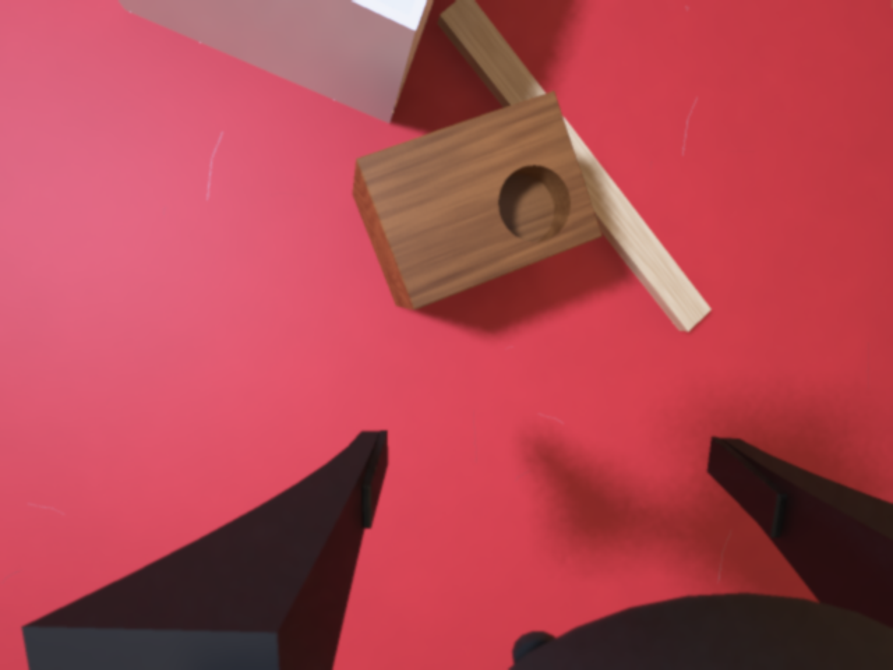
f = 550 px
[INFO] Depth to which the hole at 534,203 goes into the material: 16 mm
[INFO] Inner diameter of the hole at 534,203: 28 mm
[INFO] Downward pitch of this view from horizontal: 78°
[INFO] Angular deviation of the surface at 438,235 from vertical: 90°
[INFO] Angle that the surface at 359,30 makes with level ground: 90°
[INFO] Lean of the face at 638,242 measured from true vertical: 90°
